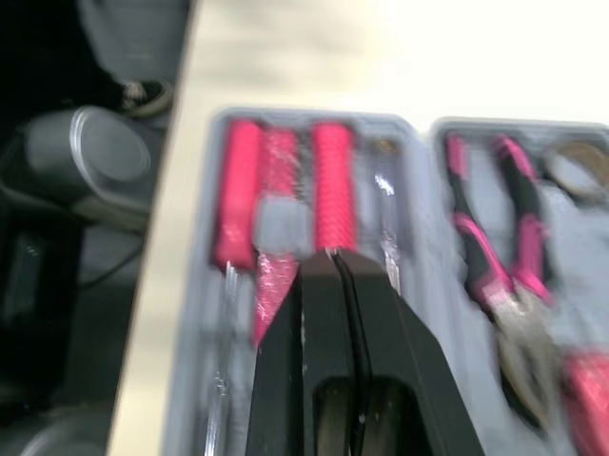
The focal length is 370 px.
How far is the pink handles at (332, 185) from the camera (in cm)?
22.0
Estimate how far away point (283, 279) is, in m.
0.19
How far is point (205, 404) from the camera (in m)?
0.17
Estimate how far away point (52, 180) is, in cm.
28.9
